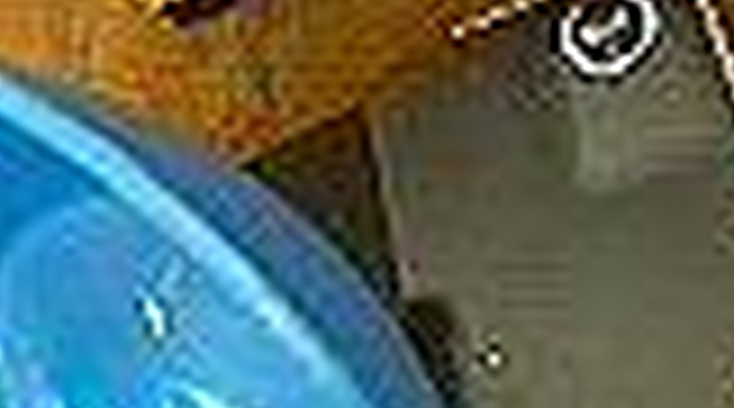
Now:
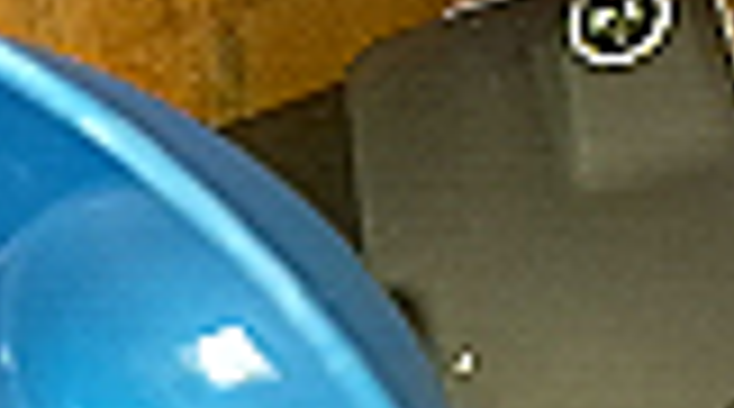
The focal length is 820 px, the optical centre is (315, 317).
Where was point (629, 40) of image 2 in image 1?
[619, 49]
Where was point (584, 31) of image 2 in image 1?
[576, 44]
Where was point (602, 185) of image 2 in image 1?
[606, 186]
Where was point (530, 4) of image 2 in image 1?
[528, 22]
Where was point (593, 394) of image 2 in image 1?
[612, 380]
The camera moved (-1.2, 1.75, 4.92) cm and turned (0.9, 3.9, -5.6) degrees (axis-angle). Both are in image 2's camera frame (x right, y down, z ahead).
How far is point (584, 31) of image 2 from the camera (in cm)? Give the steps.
Same point in image 1: (576, 44)
Lens distortion: small
Without the rotation = (576, 44) rotated by (-0.9, -3.9, 5.6) degrees = (539, 87)
Shift in y = 87 − 31 = 56 px
Pixels from centre = 87 − 317 = -230 px
Depth = (focal length × move down − pixels from centre × move ahead) ÷ shift = (820 × 1.75 − (-230) × 4.92) ÷ 56 = (1435 − (-1131.6)) ÷ 56 = 2566.6 ÷ 56 = 45.8 cm
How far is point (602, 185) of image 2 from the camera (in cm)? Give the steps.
Same point in image 1: (606, 186)
Lens distortion: small
Without the rotation = (606, 186) rotated by (-0.9, -3.9, 5.6) degrees = (554, 227)
Shift in x = 554 − 602 = -48 px
Pixels from centre = 554 − 315 = 239 px
Depth = (focal length × move right − pixels from centre × move ahead) ÷ shift = (820 × (-1.2) − 239 × 4.92) ÷ (-48) = (-984 − 1175.88) ÷ (-48) = -2159.88 ÷ (-48) = 45.0 cm
